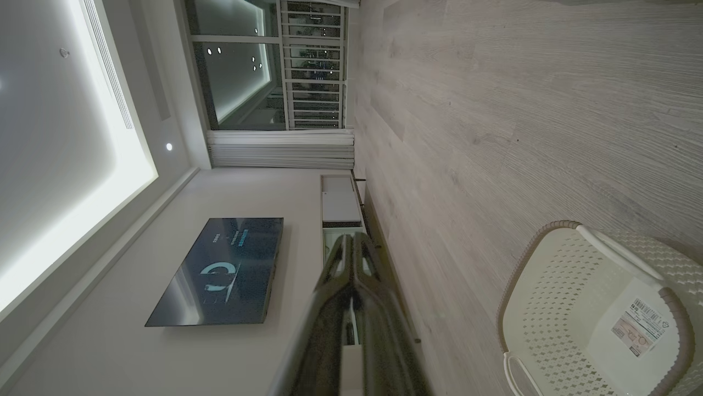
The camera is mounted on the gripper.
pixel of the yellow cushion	Not in this picture.
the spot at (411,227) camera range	1.59 metres.
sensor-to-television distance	2.16 metres.
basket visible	YES.
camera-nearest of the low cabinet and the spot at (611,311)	The spot at (611,311).
